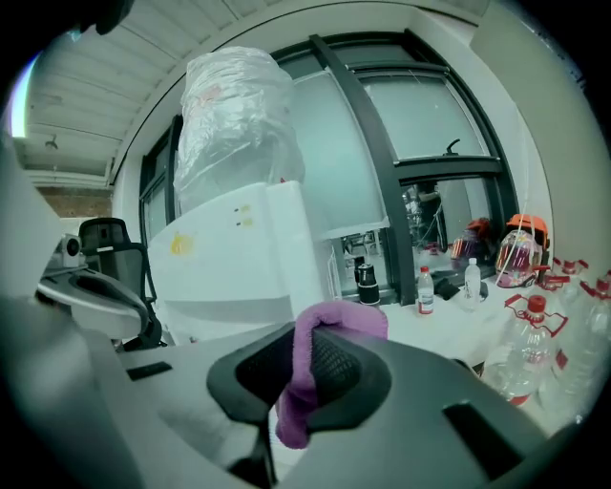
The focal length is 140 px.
Operator: What's the depth to the surface at column 350, row 308?
[A] 0.098 m
[B] 0.205 m
Robot: A
Operator: What's the depth to the surface at column 192, row 183?
[A] 0.117 m
[B] 0.187 m
Robot: B
Operator: What's the depth to the surface at column 221, row 328?
[A] 0.188 m
[B] 0.063 m
[C] 0.109 m
[D] 0.037 m
Robot: A
Operator: What's the depth to the surface at column 305, row 306?
[A] 0.074 m
[B] 0.180 m
[C] 0.047 m
[D] 0.115 m
Robot: D
Operator: What's the depth to the surface at column 236, row 236?
[A] 0.119 m
[B] 0.081 m
Robot: A
